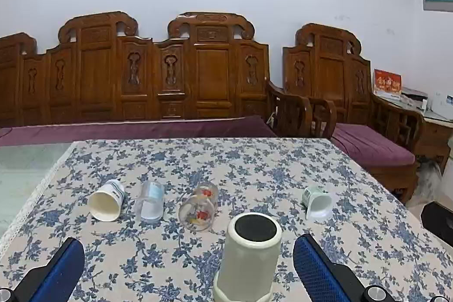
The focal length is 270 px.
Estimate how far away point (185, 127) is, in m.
1.42
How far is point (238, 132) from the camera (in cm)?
135.6
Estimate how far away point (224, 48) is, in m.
1.51
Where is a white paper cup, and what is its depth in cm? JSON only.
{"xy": [106, 201], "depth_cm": 52.5}
